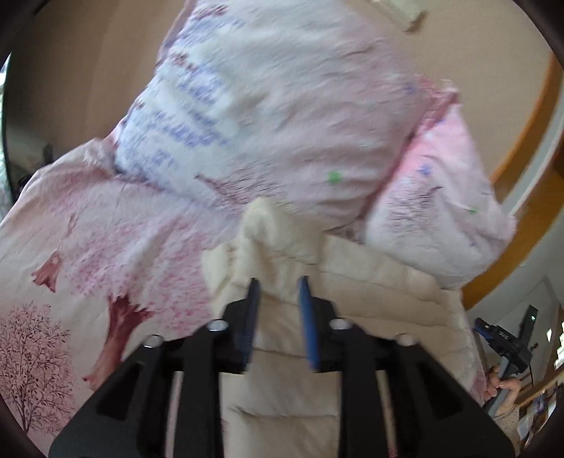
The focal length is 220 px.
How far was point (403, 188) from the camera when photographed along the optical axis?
1.112 ft

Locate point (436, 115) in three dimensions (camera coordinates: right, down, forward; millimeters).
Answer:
(262, -192, 256)

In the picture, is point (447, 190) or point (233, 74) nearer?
point (233, 74)

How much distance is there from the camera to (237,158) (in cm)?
24.1

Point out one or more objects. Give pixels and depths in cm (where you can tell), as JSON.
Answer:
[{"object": "pink tree-print bedsheet", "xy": [88, 247]}, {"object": "large white floral pillow", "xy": [282, 106], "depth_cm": 22.7}, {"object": "cream quilted puffer jacket", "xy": [370, 292]}, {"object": "pink pillow", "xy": [441, 211], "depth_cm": 33.2}]

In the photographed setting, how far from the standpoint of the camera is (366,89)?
230 mm

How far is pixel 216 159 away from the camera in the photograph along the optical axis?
0.24 m

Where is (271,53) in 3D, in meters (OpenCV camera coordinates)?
(-0.012, -0.208, 0.194)

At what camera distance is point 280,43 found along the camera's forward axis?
18.8 cm

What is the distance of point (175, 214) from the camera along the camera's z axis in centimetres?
25.3

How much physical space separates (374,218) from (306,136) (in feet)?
0.69

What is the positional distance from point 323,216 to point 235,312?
0.764ft

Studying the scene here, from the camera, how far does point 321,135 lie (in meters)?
0.25

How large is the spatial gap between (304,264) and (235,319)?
10.1cm

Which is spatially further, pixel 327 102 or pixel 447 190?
pixel 447 190

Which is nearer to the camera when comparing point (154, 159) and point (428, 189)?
point (154, 159)

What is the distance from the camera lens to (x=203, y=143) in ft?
0.75

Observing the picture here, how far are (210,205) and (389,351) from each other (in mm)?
262
